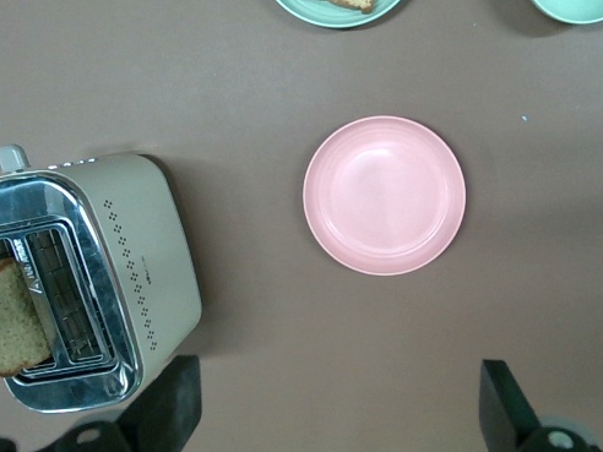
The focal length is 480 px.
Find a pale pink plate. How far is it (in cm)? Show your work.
Location: (384, 194)
Edges: (303, 195), (466, 195)
Size in pixels = 466 − 303 = 163 px
True size ≈ 20.2 cm
Depth = focal length × true size ÷ size in pixels = 480 × 20.2 ÷ 163 = 59.5 cm
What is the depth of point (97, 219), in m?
0.46
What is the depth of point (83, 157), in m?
0.61
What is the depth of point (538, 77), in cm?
56.3
